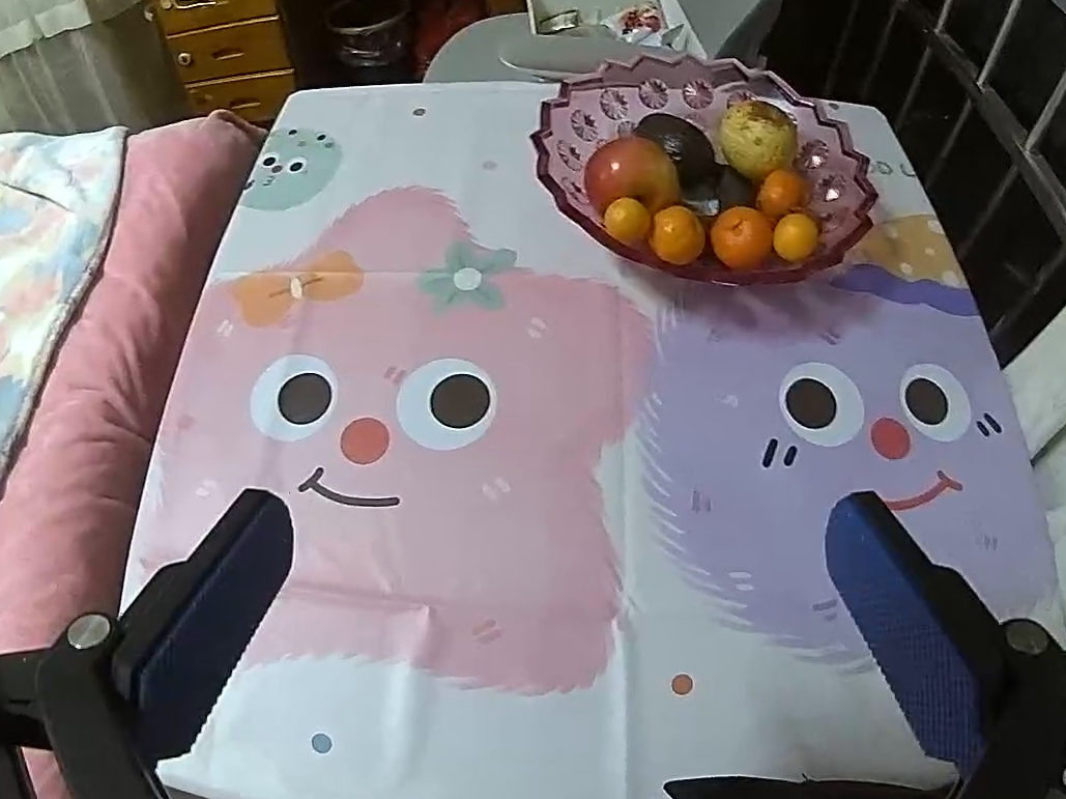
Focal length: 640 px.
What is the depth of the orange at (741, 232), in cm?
45.7
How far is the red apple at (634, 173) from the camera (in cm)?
45.9
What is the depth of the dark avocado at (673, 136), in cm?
53.7
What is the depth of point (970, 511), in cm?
36.8
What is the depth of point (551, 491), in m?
0.387
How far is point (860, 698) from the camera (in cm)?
30.3
